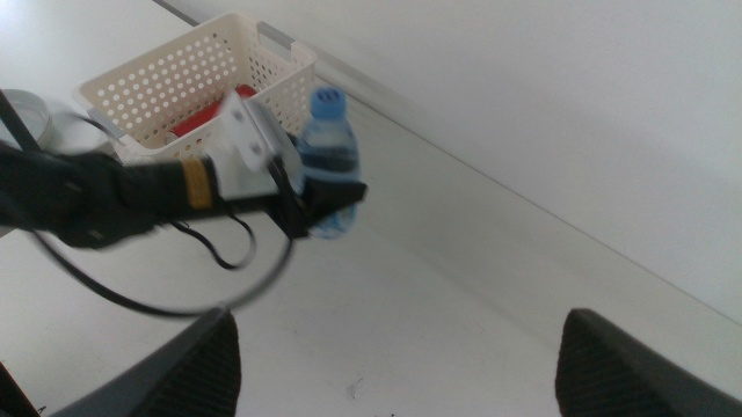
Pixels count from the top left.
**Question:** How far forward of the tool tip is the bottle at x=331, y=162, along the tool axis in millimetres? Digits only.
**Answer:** 337

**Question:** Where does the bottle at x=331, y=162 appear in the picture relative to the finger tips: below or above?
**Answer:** above

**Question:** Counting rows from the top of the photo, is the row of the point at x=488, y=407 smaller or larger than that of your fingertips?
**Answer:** larger

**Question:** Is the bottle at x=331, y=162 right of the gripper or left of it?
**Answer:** left

